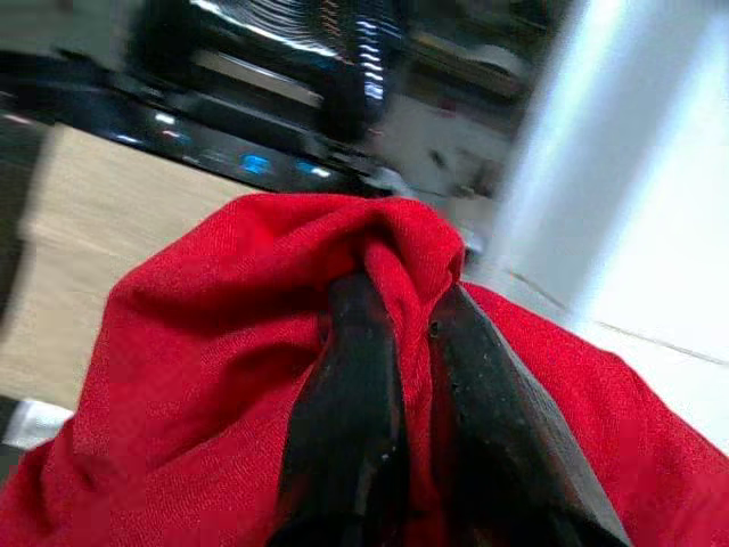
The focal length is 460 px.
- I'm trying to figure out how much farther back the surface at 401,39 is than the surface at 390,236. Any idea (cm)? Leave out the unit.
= 74.7
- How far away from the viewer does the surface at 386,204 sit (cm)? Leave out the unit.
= 8.4
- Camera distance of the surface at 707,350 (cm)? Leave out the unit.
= 33.4
